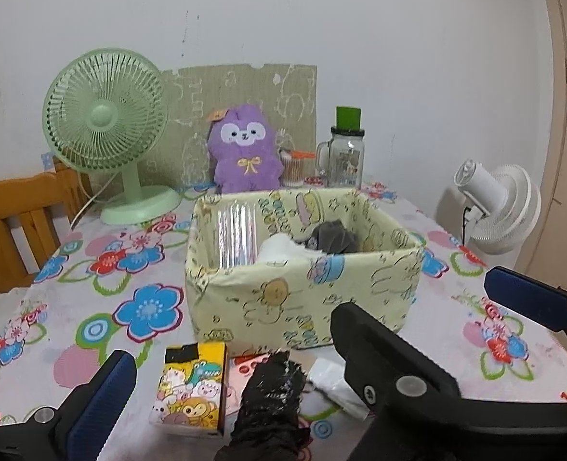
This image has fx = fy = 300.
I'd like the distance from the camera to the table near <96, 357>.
approximately 22.8 centimetres

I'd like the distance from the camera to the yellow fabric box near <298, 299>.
approximately 21.8 centimetres

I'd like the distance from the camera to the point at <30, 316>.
approximately 25.8 centimetres

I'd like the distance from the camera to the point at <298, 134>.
approximately 69.0 centimetres

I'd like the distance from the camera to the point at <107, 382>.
approximately 7.5 centimetres

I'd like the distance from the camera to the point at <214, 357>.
approximately 20.3 centimetres

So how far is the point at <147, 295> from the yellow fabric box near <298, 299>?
approximately 20.0 centimetres

